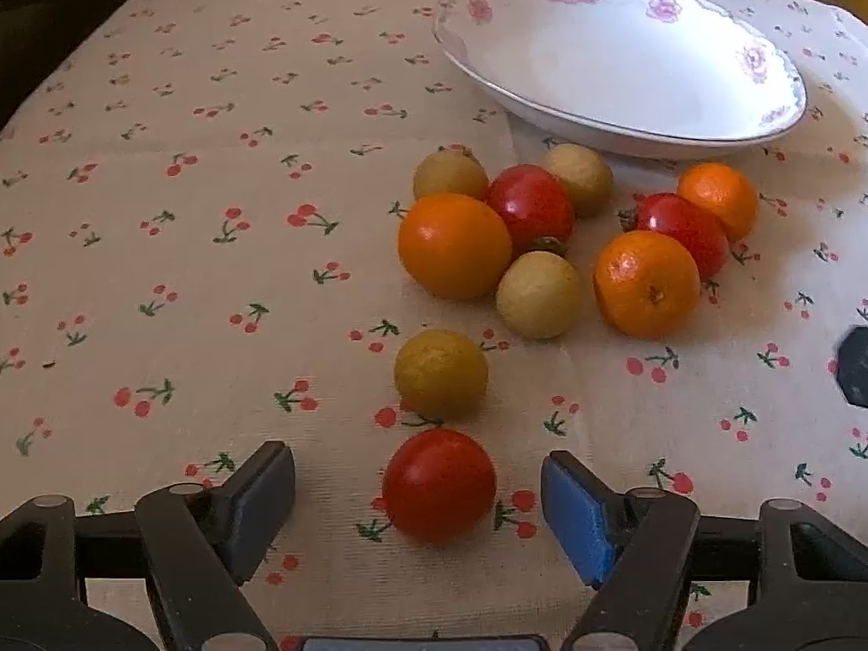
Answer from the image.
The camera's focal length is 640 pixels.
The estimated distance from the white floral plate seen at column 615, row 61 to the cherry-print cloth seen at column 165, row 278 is 243 millimetres.
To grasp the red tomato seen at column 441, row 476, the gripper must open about 28 millimetres.
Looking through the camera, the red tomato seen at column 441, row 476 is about 145 millimetres away.
